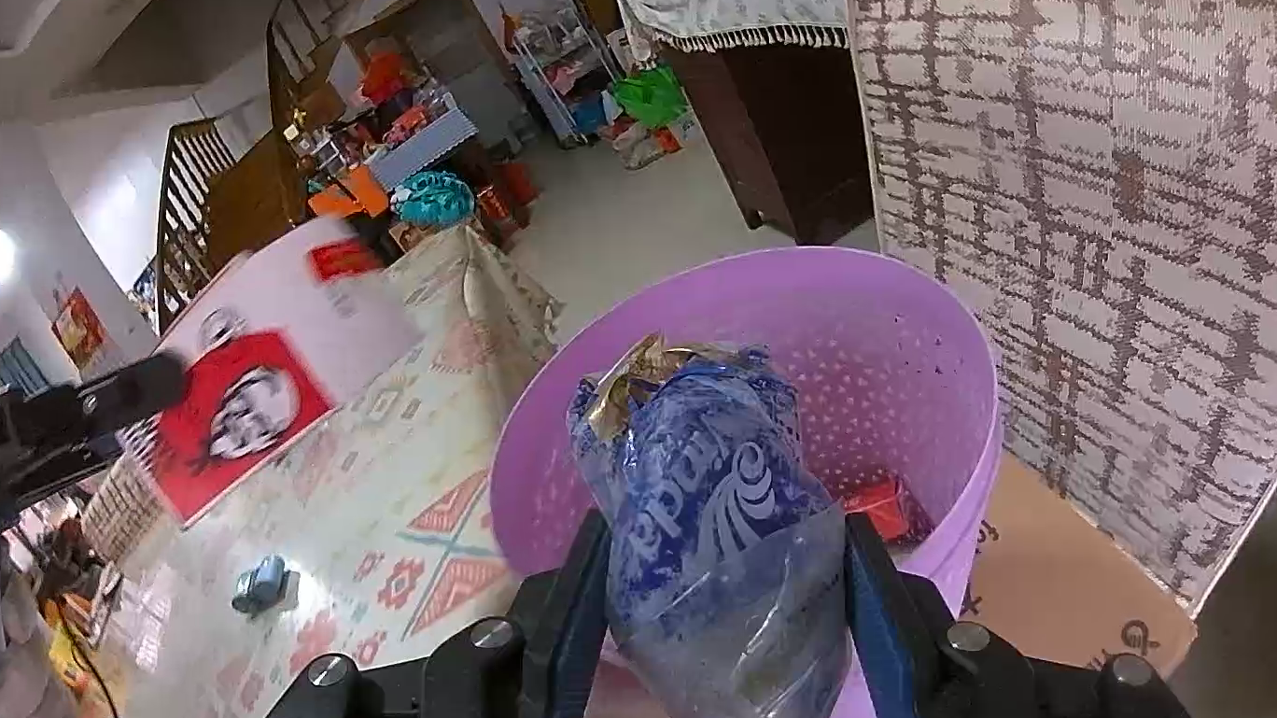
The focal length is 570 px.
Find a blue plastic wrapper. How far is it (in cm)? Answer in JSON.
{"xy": [724, 562], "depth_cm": 9.2}
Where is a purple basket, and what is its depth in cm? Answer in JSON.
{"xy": [891, 368], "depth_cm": 29.3}
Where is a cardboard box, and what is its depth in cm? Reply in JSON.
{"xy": [1051, 584], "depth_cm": 33.9}
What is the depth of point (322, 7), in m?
3.19
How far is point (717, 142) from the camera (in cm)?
168.7
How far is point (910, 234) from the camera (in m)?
0.48
